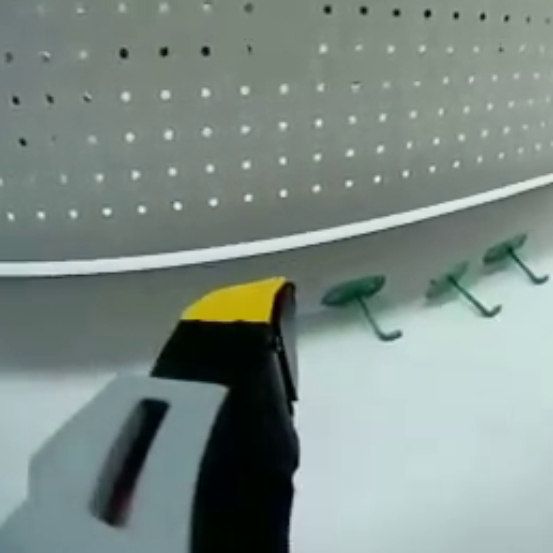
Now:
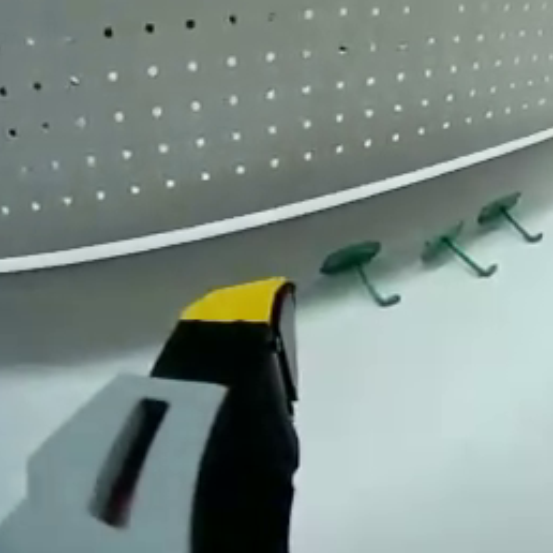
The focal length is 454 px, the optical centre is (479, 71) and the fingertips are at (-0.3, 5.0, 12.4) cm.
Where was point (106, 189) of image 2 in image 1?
[112, 206]
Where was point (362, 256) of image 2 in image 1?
[365, 289]
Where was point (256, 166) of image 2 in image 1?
[264, 195]
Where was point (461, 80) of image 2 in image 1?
[474, 120]
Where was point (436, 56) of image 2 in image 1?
[449, 95]
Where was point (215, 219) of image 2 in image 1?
[220, 244]
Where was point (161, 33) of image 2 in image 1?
[176, 58]
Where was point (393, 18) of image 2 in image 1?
[408, 55]
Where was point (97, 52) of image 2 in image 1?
[111, 71]
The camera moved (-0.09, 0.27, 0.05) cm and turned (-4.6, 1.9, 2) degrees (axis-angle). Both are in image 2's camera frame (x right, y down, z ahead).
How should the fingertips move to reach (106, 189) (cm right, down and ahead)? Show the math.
Same point in image 1: (112, 206)
Lens distortion: too large to triangulate
Depth: about 20.7 cm
Right of the camera: about -23.6 cm
Down from the camera: about 7.4 cm
From the fingertips = (right, down, depth) - fingertips = (-23.6, 7.4, 20.7) - (-0.3, 5.0, 12.4) = (-23.3, 2.4, 8.3) cm
Between the fingers? no
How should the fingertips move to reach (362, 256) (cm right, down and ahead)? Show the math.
Same point in image 1: (365, 289)
Lens distortion: too large to triangulate
Depth: about 27.9 cm
Right of the camera: about -7.8 cm
Down from the camera: about 12.3 cm
From the fingertips = (right, down, depth) - fingertips = (-7.8, 12.3, 27.9) - (-0.3, 5.0, 12.4) = (-7.5, 7.3, 15.5) cm
Between the fingers? no
